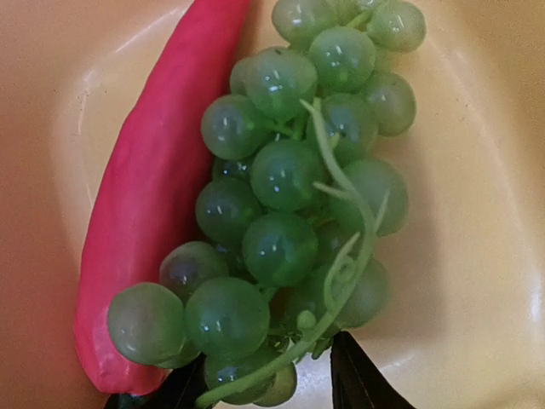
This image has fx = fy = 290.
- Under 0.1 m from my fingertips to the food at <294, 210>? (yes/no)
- Yes
